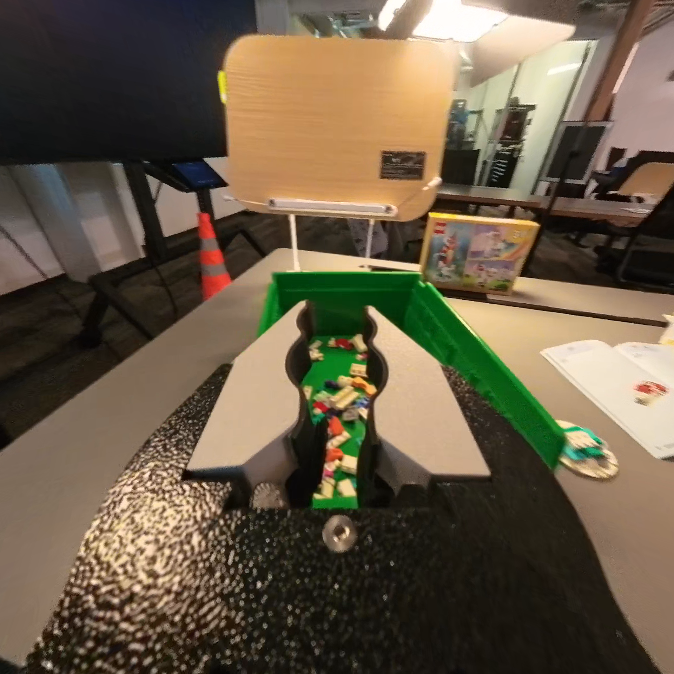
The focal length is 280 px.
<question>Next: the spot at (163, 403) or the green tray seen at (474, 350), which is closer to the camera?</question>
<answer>green tray seen at (474, 350)</answer>
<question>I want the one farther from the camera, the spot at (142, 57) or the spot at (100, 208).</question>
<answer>spot at (100, 208)</answer>
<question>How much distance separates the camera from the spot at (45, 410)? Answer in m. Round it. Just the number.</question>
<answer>1.21</answer>
